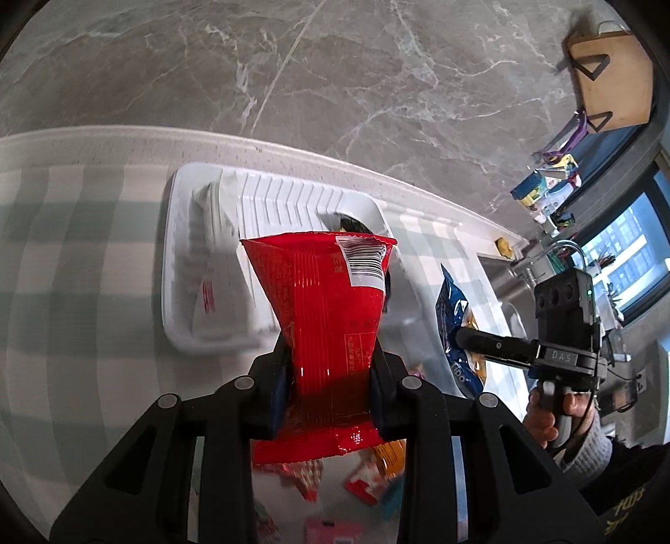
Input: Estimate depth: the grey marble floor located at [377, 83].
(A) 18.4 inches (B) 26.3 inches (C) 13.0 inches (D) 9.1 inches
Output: (D)
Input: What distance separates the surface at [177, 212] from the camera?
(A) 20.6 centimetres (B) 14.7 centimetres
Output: (A)
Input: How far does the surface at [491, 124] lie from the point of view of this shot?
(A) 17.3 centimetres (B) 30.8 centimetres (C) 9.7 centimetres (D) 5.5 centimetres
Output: (B)
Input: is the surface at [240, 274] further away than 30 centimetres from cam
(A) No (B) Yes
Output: (A)
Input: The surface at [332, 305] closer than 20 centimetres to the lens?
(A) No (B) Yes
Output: (B)
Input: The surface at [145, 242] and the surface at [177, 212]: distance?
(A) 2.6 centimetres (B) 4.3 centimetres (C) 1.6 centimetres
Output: (B)
